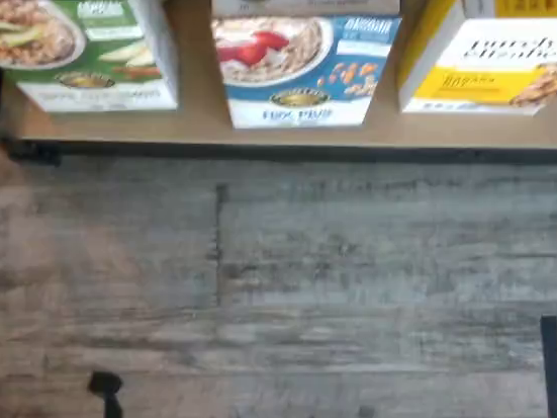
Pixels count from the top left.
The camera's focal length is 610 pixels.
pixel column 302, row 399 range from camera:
633 mm
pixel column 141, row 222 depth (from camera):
664 mm
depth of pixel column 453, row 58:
460 mm
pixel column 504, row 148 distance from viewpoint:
599 mm
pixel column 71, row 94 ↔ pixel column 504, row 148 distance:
410 mm
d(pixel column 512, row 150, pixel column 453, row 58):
187 mm
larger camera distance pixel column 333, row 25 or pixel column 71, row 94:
Pixel column 71, row 94
